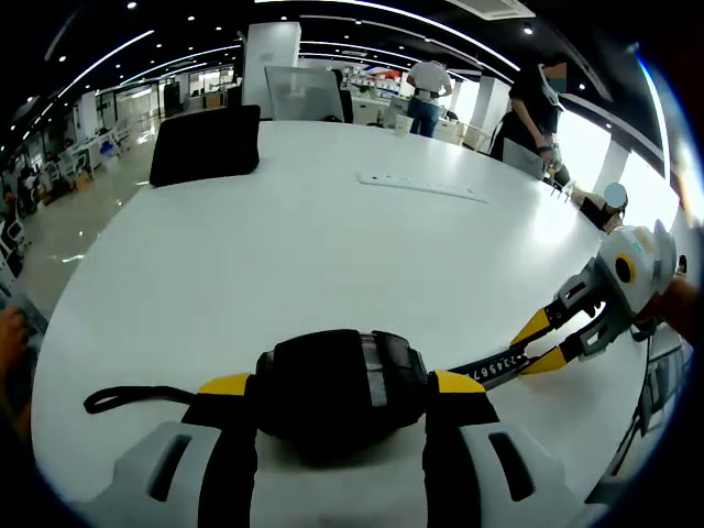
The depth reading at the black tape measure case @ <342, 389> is 74 millimetres.
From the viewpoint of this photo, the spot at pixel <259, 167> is 403 millimetres away.
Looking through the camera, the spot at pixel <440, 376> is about 94 millimetres away.
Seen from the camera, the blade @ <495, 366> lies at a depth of 161 millimetres.
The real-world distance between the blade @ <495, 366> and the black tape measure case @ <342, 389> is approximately 165 millimetres.
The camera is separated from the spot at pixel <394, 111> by 2303 millimetres.
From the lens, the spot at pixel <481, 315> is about 217 millimetres away.
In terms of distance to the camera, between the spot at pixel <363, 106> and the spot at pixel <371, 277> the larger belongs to the spot at pixel <363, 106>.
